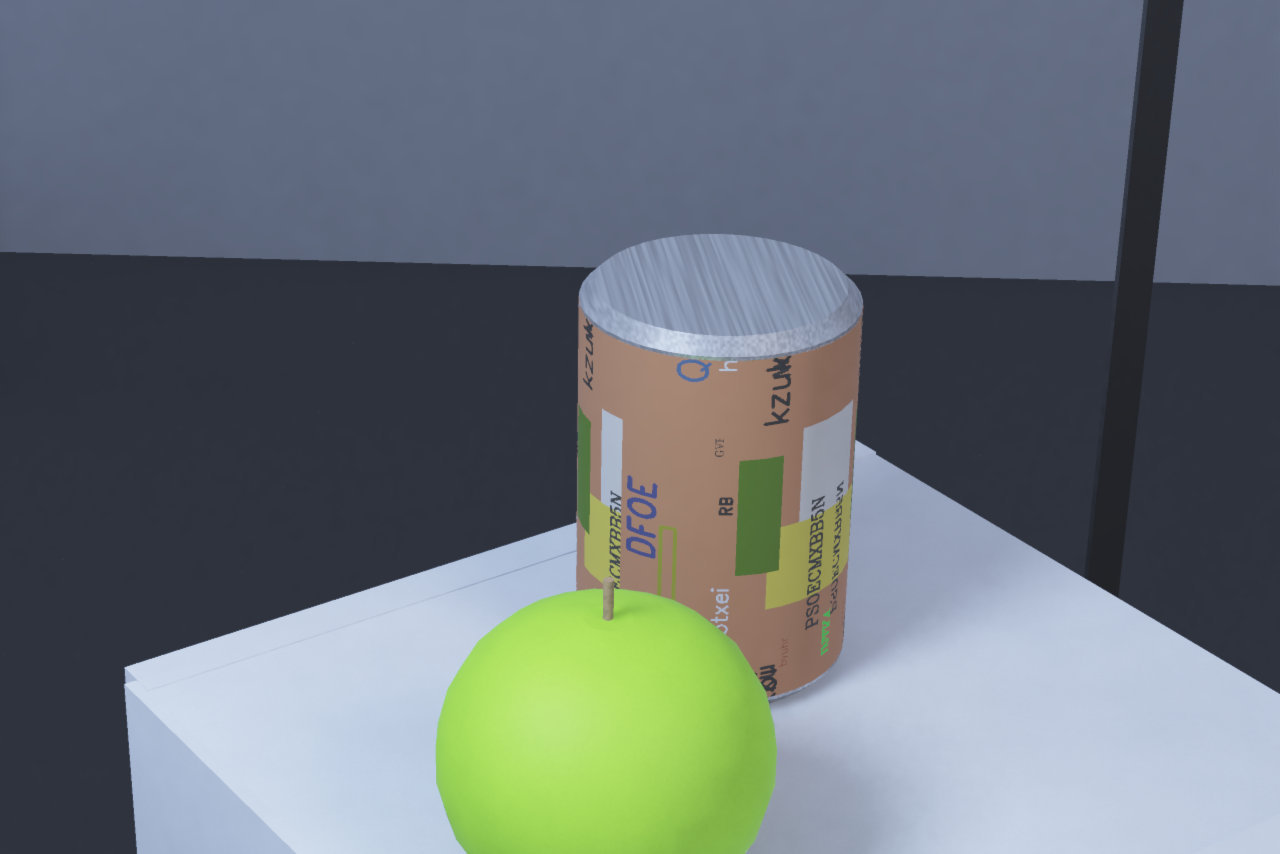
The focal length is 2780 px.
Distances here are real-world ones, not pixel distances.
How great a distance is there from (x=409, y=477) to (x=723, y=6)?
87.4cm

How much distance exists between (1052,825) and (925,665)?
8.0 cm

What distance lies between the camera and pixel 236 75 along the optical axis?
3958 millimetres

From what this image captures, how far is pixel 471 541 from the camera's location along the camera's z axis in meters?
3.33

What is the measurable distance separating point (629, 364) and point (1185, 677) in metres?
0.18

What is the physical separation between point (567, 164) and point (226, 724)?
330.6 cm

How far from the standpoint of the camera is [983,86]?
3938 mm

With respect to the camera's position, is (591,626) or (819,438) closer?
(591,626)

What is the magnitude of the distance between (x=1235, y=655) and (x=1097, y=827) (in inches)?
98.33

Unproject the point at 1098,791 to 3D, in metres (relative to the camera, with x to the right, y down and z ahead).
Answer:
(0.117, 0.093, 0.711)

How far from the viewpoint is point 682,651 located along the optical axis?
0.63m

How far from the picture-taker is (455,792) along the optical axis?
63.6cm

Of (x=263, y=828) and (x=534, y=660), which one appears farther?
(x=263, y=828)

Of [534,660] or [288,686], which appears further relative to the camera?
[288,686]

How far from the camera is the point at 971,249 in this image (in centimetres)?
405.0

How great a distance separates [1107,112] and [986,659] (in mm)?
3273

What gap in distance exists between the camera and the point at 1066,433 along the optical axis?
3.62m

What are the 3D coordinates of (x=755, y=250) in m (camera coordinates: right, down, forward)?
(0.031, -0.047, 0.742)

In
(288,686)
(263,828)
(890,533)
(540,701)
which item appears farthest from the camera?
(890,533)

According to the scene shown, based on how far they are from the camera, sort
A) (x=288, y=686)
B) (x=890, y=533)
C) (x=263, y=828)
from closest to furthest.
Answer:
(x=263, y=828)
(x=288, y=686)
(x=890, y=533)

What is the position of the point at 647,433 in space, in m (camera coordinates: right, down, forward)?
(0.002, 0.002, 0.707)

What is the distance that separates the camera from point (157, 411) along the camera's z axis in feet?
11.90

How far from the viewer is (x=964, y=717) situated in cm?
74.2
